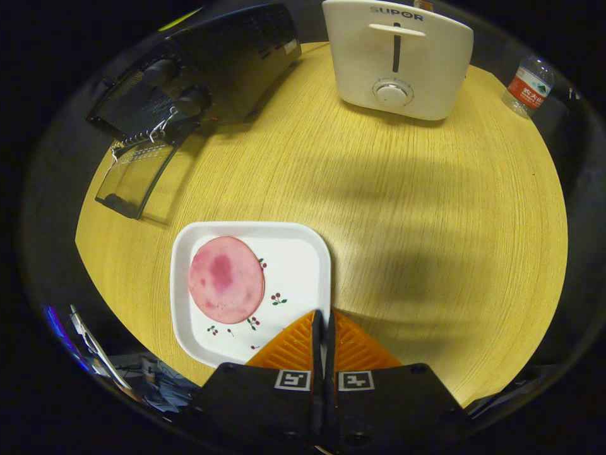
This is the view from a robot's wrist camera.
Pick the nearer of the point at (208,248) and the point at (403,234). point at (403,234)
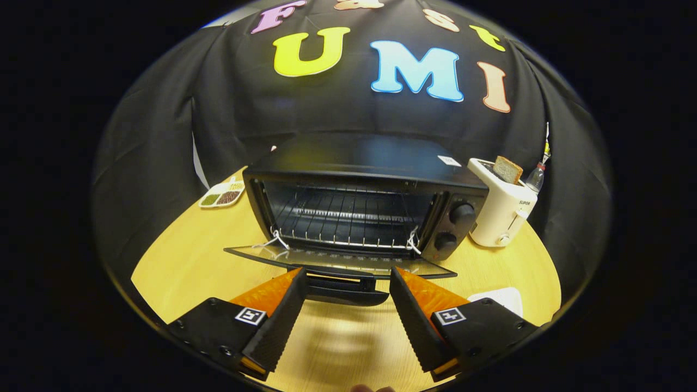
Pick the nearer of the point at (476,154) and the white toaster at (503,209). white toaster at (503,209)
